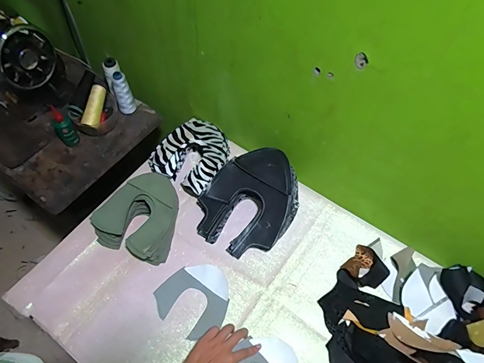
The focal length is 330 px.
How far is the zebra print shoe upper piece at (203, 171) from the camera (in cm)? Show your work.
Opposite edges: (213, 124), (171, 179)
Real span ≈ 16.6 cm
Span in pixels = √((213 - 171)² + (179 - 124)²) = 69 px
Distance = focal length · real span / span in pixels = 330 · 16.6 / 69 = 79.4 cm
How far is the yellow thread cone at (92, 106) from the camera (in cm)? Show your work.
Opposite edges: (102, 86), (88, 126)
Real span ≈ 10.9 cm
Span in pixels = √((102 - 88)² + (126 - 86)²) = 42 px
Distance = focal length · real span / span in pixels = 330 · 10.9 / 42 = 85.6 cm
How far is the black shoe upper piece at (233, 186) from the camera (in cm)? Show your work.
Opposite edges: (238, 156), (238, 258)
Real span ≈ 22.4 cm
Span in pixels = 258 - 156 = 102 px
Distance = focal length · real span / span in pixels = 330 · 22.4 / 102 = 72.5 cm
